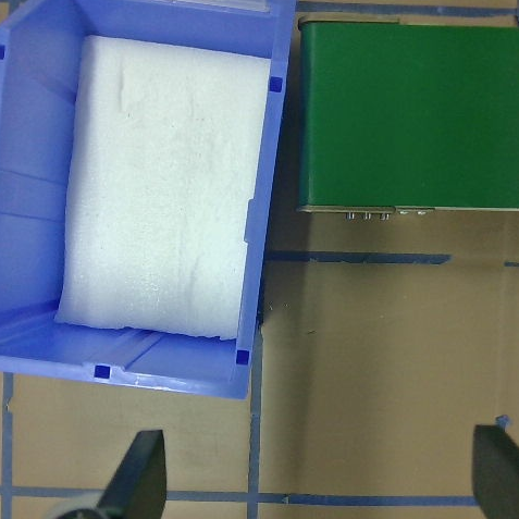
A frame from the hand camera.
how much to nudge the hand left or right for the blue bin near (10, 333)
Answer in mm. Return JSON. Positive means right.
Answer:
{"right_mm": -218}
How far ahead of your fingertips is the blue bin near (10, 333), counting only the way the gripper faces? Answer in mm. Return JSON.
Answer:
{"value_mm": 224}
